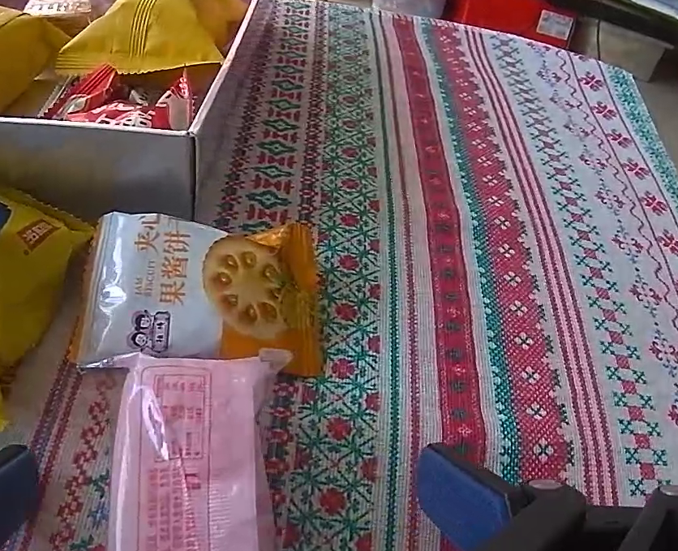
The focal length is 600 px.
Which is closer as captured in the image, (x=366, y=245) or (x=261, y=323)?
(x=261, y=323)

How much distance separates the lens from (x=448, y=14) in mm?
1147

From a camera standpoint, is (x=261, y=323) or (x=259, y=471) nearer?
(x=259, y=471)

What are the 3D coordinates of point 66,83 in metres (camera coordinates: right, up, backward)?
(-0.112, 0.084, -0.228)

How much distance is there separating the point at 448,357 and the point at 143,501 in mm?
108

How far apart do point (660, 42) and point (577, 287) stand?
1.17 metres

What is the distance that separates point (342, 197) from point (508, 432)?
10.9 centimetres

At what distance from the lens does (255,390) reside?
0.456 ft

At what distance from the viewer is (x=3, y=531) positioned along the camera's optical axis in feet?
0.30

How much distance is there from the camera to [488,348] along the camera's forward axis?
0.20 meters

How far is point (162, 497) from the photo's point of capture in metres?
0.12

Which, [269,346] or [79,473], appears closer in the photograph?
[79,473]

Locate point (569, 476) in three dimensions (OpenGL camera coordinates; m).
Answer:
(0.072, -0.058, -0.166)

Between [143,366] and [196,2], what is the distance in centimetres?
18.9

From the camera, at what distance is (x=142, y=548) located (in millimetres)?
108

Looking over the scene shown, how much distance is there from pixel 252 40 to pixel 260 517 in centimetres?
21.4

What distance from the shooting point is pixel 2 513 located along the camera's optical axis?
0.09 m

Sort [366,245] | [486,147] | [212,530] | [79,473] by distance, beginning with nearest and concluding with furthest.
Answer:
[212,530], [79,473], [366,245], [486,147]

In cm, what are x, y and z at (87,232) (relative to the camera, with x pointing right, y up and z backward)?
(-7.9, 1.4, -17.9)

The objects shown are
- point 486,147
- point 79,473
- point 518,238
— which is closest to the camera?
point 79,473

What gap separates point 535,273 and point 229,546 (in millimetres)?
161

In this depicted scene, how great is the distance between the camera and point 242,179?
0.761 feet

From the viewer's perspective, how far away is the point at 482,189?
25.5 centimetres
